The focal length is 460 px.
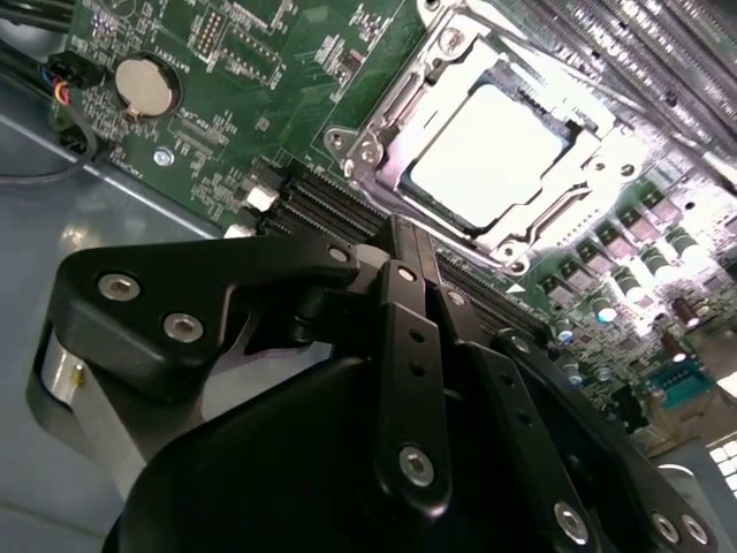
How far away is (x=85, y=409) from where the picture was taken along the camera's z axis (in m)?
0.074

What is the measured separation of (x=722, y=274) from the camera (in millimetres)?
195

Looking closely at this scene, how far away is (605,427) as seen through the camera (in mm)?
101

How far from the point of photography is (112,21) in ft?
0.508

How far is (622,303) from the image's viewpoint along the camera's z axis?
0.682ft

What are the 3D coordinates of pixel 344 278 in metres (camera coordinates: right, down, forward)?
(-0.005, 0.001, 0.113)

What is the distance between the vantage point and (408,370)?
0.274ft

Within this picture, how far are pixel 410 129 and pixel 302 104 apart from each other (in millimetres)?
41

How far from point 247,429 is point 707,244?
20.2 cm

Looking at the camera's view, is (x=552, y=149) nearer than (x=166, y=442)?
No

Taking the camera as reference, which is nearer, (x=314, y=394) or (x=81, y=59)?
(x=314, y=394)

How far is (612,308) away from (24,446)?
8.43 inches

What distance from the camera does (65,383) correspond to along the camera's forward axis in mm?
76

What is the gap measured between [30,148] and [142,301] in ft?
0.462

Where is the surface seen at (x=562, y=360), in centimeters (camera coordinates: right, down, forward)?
(9.9, 4.4, 23.0)

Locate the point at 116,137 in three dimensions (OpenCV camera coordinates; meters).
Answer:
(-0.099, -0.053, 0.179)

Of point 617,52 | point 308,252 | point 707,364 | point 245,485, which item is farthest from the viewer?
point 707,364

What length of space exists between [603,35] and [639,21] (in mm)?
10

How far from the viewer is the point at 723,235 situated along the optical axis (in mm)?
184

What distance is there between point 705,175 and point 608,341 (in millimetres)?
88

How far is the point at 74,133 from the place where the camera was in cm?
17.3

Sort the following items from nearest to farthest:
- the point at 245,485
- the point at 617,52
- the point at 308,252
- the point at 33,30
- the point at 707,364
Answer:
the point at 245,485, the point at 308,252, the point at 617,52, the point at 33,30, the point at 707,364
